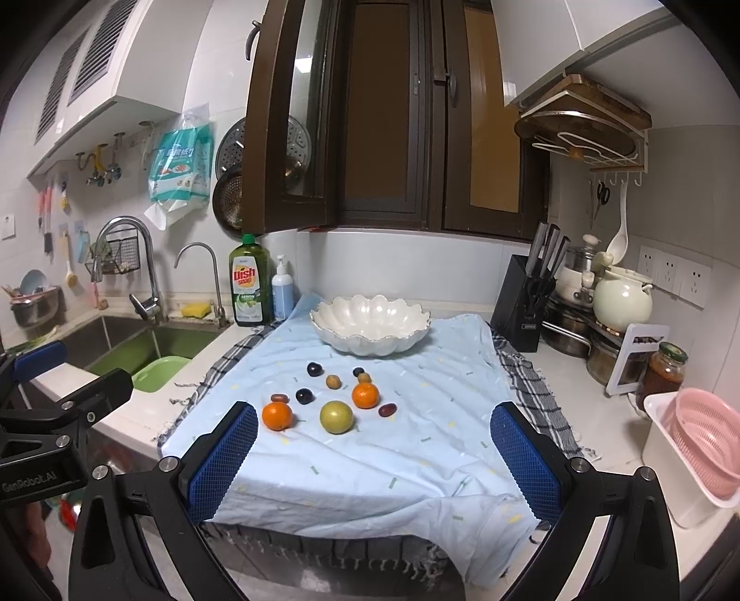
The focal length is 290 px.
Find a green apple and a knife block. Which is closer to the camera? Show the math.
Green apple: at (335, 416), depth ≈ 38.2 cm
Knife block: at (520, 326), depth ≈ 64.4 cm
Comparison: 38.2 < 64.4
Answer: green apple
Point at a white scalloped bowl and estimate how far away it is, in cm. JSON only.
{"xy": [360, 326], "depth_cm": 76.4}
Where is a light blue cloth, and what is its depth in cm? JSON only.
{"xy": [425, 472], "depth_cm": 31.6}
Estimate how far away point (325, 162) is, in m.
0.664
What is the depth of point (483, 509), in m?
0.234
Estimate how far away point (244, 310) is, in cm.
72.8
